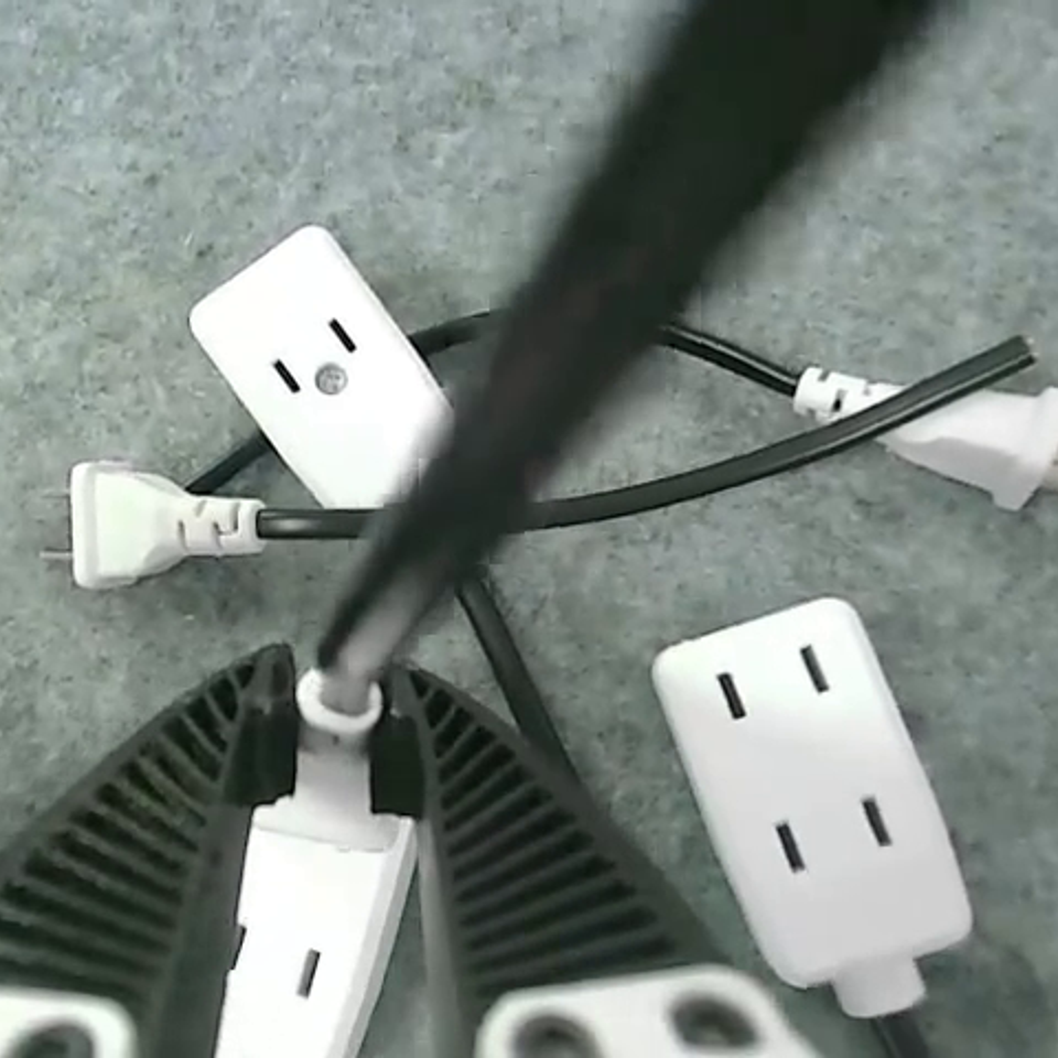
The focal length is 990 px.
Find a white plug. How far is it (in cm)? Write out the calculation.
Location: (816, 803)
Edges: (743, 624), (902, 1007)
Apparent span = √((902 − 743)² + (1007 − 624)²) = 415 px
True span ≈ 5.7 cm
Depth = focal length × true span ÷ apparent span = 990 × 5.7 ÷ 415 = 13.6 cm
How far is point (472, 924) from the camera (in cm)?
8.7
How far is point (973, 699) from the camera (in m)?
0.159
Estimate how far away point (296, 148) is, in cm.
22.2
